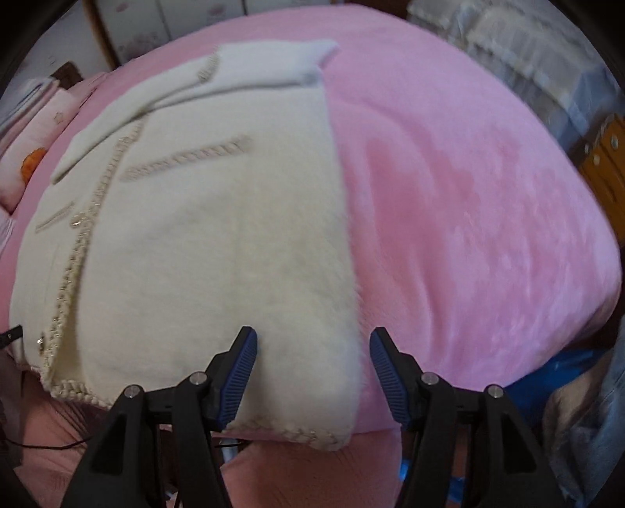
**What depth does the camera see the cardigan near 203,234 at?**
The cardigan near 203,234 sits about 136 millimetres away.

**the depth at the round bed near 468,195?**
146 millimetres.

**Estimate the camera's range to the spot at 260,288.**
About 123 millimetres.

